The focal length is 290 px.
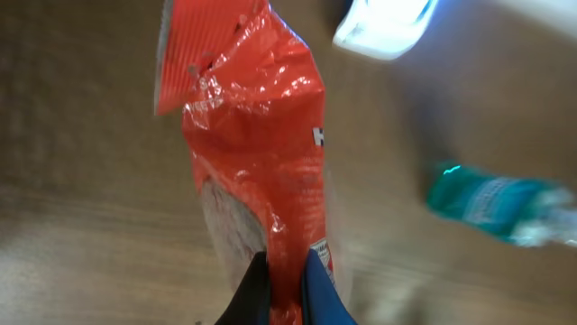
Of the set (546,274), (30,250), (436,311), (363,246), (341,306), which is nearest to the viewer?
(341,306)

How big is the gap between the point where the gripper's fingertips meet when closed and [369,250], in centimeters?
36.0

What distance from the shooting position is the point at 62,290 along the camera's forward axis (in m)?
0.329

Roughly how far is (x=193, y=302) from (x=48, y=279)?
162mm

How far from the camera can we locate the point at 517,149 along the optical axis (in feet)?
1.559

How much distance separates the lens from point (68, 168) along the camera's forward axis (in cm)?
32.0

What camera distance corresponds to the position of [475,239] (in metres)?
0.470

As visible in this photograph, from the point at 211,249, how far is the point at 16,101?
0.263 m

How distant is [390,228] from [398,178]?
7.5 cm

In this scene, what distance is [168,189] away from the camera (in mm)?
347

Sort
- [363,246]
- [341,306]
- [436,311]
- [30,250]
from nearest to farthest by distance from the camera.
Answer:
[341,306] → [30,250] → [363,246] → [436,311]

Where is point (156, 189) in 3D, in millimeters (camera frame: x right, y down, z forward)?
(-157, 31, 344)

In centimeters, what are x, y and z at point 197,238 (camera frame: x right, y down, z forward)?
(-11.3, 9.3, 36.1)

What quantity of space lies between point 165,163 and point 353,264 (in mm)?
289

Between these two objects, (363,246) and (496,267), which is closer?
(363,246)

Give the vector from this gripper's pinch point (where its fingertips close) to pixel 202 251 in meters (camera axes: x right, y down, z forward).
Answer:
(-0.107, 0.076, 0.269)

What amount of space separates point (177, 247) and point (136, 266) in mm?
50

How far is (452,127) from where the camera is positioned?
1.442ft

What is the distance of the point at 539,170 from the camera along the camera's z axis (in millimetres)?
491

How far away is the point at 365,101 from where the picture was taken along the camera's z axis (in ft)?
1.313

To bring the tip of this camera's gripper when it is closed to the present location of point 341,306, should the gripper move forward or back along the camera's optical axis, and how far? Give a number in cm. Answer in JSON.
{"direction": "back", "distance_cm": 3.1}

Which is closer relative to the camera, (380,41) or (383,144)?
(380,41)

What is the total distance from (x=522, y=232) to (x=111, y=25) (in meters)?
0.498

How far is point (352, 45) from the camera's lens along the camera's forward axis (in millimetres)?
362

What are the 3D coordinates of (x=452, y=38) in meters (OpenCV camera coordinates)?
(0.239, -0.183, 0.426)

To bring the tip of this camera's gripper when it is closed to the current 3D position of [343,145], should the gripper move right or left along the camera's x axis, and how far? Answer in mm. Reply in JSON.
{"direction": "right", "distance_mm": 75}

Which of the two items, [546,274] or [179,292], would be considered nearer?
[179,292]
